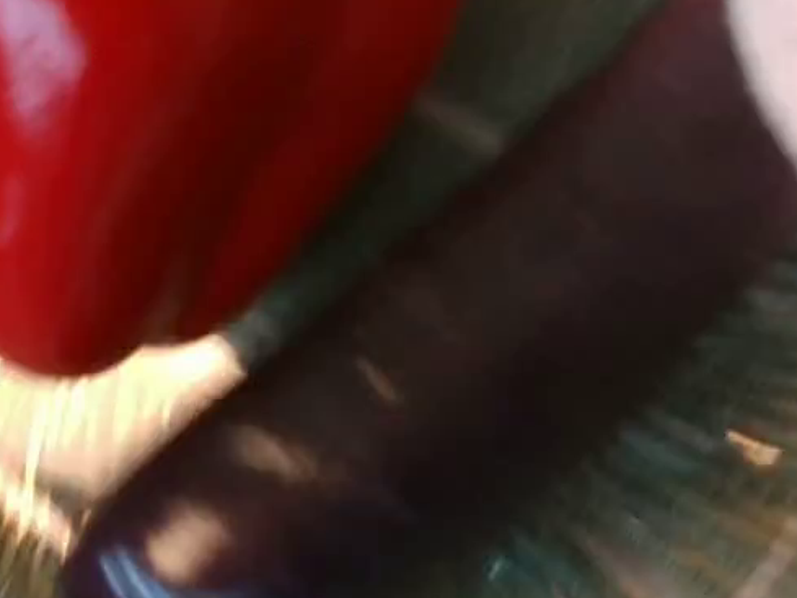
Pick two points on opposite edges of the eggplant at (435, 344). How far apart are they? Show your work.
True span ≈ 2.9 cm
Edge pixels: (373, 275), (548, 469)
Apparent span = √((548 - 373)² + (469 - 275)²) = 261 px
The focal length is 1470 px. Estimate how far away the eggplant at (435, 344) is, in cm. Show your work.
Depth = focal length · true span / apparent span = 1470 · 2.9 / 261 = 16.3 cm
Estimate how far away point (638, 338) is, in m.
0.156
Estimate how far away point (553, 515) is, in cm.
19.3
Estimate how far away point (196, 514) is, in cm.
16.5
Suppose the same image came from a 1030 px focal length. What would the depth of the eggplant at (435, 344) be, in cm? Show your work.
Depth = focal length · true span / apparent span = 1030 · 2.9 / 261 = 11.4 cm
